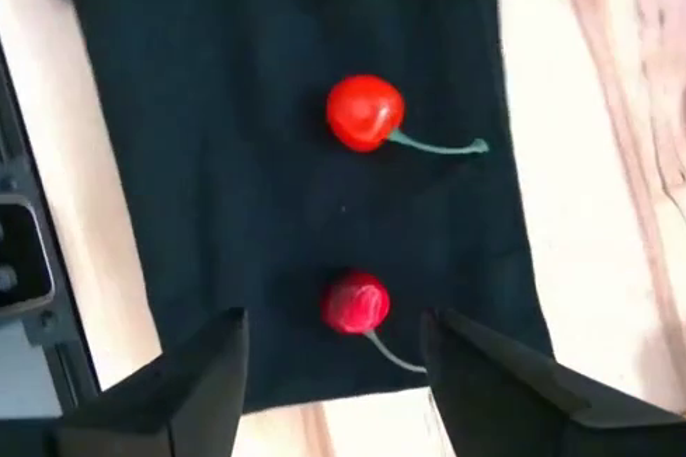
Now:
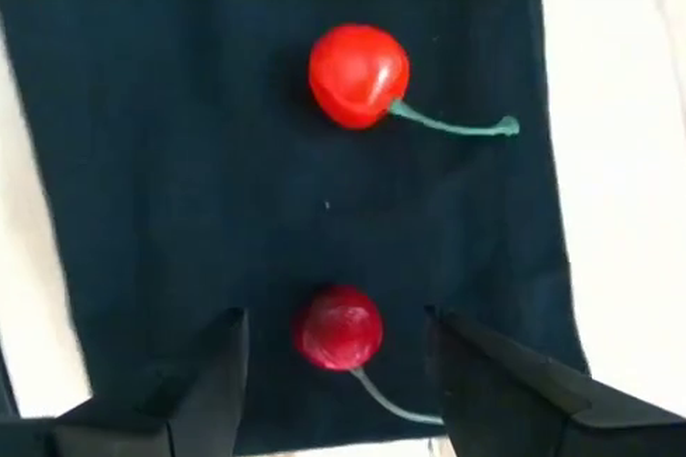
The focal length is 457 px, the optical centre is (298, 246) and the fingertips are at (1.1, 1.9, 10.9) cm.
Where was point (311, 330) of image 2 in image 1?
[334, 302]
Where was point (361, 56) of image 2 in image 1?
[366, 101]
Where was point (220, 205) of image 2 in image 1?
[261, 210]
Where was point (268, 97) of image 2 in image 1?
[295, 129]
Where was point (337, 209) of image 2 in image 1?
[350, 212]
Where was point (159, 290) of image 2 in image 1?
[216, 276]
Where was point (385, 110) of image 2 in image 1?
[384, 138]
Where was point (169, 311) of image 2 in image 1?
[224, 292]
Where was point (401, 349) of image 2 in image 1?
[404, 318]
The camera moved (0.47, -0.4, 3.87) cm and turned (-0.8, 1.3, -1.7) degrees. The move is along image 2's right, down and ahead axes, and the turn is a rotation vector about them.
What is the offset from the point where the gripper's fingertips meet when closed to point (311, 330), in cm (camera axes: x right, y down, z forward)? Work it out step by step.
In image 1: (334, 302)
Lens distortion: small
Corrected for the turn = (334, 302) rotated by (0.8, -1.3, 1.7) degrees = (322, 296)
Disparity in y = 296 − 330 = -34 px
Pixels from centre = 296 − 246 = 50 px
Depth = (focal length × move down − pixels from centre × move ahead) ÷ disparity = (457 × (-0.4) − 50 × 3.87) ÷ (-34) = (-182.8 − 193.5) ÷ (-34) = -376.3 ÷ (-34) = 11.1 cm
Right of the camera = (x − centre x) × depth ÷ focal length = (311 − 298) × 11.1 ÷ 457 = 0.3 cm
Down from the camera = (y − centre y) × depth ÷ focal length = (330 − 246) × 11.1 ÷ 457 = 2.0 cm
From the fingertips = (right, down, depth) − fingertips = (0.3, 2.0, 11.1) − (1.1, 1.9, 10.9) = (-0.8, 0.1, 0.2) cm
Is that point where the fingertips would close? yes
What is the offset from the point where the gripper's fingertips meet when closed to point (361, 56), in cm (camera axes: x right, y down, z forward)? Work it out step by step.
In image 1: (366, 101)
Lens distortion: small
Corrected for the turn = (366, 101) rotated by (0.8, -1.3, 1.7) degrees = (360, 96)
Disparity in y = 96 − 56 = 40 px
Pixels from centre = 96 − 246 = -150 px
Depth = (focal length × move down − pixels from centre × move ahead) ÷ disparity = (457 × (-0.4) − (-150) × 3.87) ÷ 40 = (-182.8 − (-580.5)) ÷ 40 = 397.7 ÷ 40 = 9.9 cm
Right of the camera = (x − centre x) × depth ÷ focal length = (361 − 298) × 9.9 ÷ 457 = 1.4 cm
Down from the camera = (y − centre y) × depth ÷ focal length = (56 − 246) × 9.9 ÷ 457 = -4.1 cm
From the fingertips = (right, down, depth) − fingertips = (1.4, -4.1, 9.9) − (1.1, 1.9, 10.9) = (0.3, -6.0, -1.0) cm
Is that point where the fingertips would close? no
